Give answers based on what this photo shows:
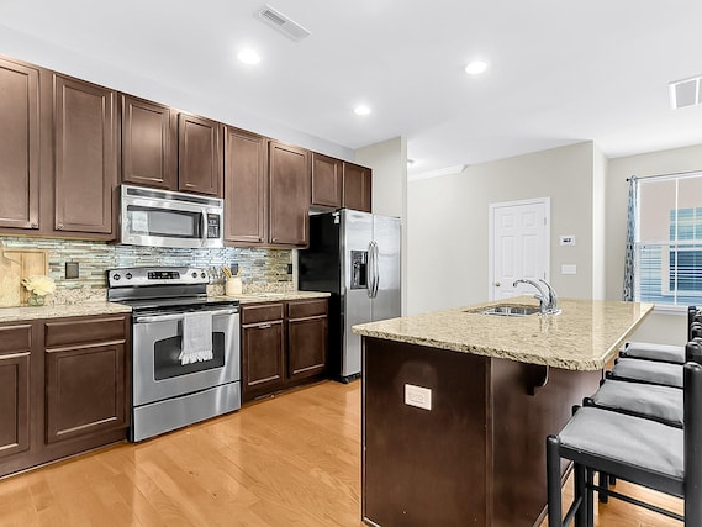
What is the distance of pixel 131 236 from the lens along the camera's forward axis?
9.54ft

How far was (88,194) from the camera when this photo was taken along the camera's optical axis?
108 inches

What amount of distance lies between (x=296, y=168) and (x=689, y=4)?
318 centimetres

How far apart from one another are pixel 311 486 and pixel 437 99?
10.5 feet

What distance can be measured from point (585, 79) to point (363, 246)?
2.43 metres

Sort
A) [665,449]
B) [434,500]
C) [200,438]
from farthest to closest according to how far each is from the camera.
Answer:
[200,438]
[434,500]
[665,449]

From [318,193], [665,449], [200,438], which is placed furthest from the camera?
[318,193]

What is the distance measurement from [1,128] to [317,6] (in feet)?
6.57

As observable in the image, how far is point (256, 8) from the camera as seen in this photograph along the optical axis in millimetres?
2326

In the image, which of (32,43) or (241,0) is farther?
(32,43)

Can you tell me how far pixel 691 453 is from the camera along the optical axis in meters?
1.05

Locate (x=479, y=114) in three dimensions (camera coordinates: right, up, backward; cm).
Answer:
(129, 149, -387)

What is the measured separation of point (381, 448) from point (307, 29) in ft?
8.11

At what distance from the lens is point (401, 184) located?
4508mm

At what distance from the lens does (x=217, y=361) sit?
3.10 meters

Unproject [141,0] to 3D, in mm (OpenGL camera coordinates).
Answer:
(-1195, 1504, -2301)

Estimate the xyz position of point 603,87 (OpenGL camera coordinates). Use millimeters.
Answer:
(2148, 1496, -3224)

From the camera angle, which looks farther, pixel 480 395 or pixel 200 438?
pixel 200 438

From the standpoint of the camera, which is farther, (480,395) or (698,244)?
(698,244)

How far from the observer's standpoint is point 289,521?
1.84 meters

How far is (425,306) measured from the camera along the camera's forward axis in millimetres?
6456

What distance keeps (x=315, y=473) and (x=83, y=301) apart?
2098mm

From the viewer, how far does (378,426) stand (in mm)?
1699
